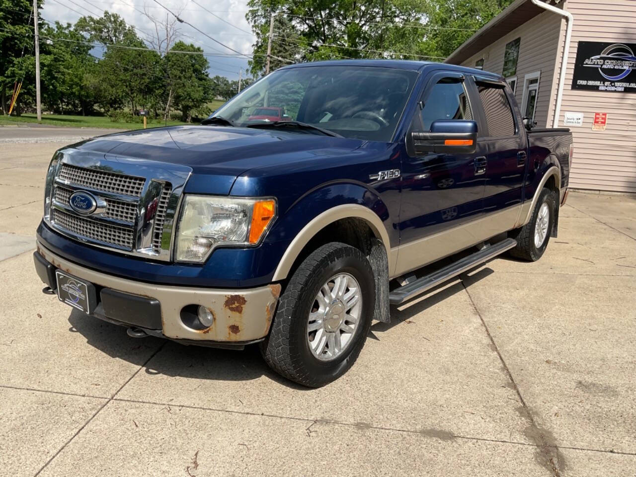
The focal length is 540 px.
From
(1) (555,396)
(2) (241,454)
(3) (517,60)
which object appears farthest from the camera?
(3) (517,60)

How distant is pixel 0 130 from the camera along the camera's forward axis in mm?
24469

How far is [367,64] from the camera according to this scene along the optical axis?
4168 mm

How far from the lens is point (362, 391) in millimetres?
3182

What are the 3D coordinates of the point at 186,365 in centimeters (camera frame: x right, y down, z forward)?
(-82, 80, 338)

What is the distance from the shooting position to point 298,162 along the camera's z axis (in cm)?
287

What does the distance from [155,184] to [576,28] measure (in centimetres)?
1171

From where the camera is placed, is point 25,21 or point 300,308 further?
point 25,21

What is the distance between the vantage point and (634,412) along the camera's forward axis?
3053 mm

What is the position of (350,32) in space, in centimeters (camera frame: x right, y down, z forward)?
(262, -1688, 4412)

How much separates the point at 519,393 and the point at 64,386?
2653 mm

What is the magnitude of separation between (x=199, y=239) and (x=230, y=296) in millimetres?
311

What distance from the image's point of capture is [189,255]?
261cm

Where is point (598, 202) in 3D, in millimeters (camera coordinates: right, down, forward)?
(5747, -737, 11039)

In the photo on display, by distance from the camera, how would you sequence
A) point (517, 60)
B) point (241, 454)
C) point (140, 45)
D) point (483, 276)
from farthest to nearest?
1. point (140, 45)
2. point (517, 60)
3. point (483, 276)
4. point (241, 454)

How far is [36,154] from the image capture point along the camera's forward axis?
1411 cm

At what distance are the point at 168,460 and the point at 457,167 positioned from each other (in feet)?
9.26

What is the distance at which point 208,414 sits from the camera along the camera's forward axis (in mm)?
2855

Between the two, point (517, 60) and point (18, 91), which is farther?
point (18, 91)

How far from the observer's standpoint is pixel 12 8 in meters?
40.3

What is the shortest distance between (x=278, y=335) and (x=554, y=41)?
11.8 meters

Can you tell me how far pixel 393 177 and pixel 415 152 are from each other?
305 mm

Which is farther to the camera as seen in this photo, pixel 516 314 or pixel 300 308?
pixel 516 314
